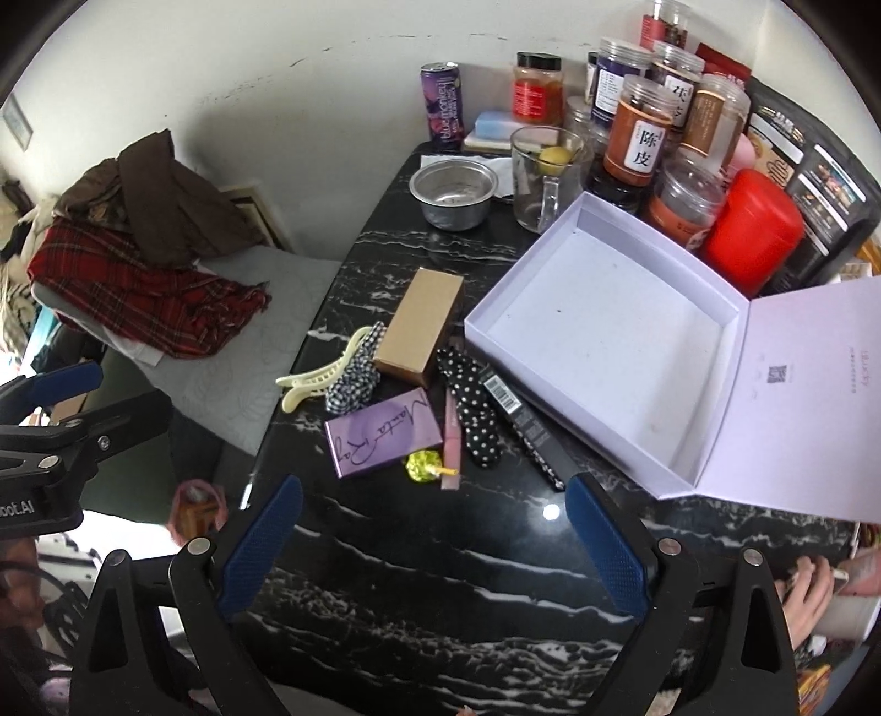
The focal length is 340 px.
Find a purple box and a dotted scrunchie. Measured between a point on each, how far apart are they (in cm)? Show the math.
Purple box: pixel (383, 435), depth ≈ 26.8 cm
Dotted scrunchie: pixel (477, 402), depth ≈ 25.5 cm
Offset in the image plane ≈ 7.8 cm
Depth offset = 26.8 − 25.5 = 1.3 cm
Total distance = √(offset in the image plane² + depth offset²) = √(7.8² + 1.3²) = 7.9 cm
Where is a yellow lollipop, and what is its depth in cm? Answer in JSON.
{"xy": [422, 467], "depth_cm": 24.7}
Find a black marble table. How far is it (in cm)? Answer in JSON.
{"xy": [441, 579], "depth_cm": 23.3}
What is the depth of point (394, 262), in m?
0.360
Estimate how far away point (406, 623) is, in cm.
22.0
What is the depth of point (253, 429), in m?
0.606
